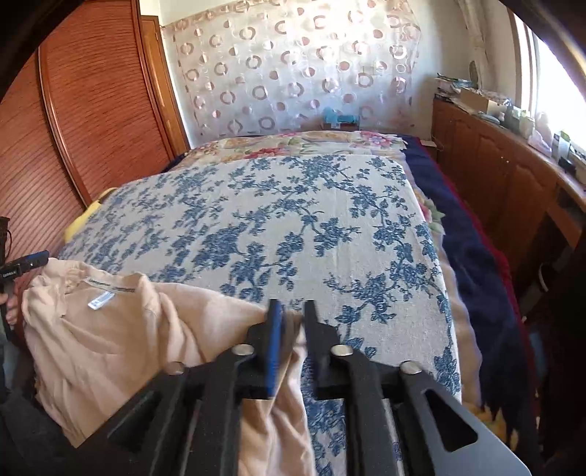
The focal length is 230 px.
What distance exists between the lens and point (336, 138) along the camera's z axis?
3.912 ft

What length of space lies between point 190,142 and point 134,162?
1358 mm

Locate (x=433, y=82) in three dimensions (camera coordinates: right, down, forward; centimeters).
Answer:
(125.9, -149.2, 130.5)

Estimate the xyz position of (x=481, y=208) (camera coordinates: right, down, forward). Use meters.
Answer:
(1.222, -0.265, 1.074)

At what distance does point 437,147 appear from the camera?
1.59 m

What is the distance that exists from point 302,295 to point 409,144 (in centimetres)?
130.5

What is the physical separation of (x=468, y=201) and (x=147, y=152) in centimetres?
208.6

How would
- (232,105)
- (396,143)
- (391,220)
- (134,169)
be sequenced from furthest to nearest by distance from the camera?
(232,105)
(396,143)
(134,169)
(391,220)

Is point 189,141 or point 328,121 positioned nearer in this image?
point 328,121

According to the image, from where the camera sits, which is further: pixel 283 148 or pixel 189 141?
pixel 189 141

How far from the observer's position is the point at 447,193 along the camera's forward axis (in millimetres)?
713

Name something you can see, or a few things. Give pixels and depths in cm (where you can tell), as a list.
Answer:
- wooden counter (513, 165)
- dark blue blanket (476, 256): 48.1 cm

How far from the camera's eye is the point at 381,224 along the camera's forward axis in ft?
0.86

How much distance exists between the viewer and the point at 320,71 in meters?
1.48

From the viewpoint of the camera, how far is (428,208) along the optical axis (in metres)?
0.66

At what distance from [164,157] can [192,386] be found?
57.37 inches

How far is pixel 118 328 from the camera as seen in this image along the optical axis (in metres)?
0.14

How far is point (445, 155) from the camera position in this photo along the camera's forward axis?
145.6 centimetres
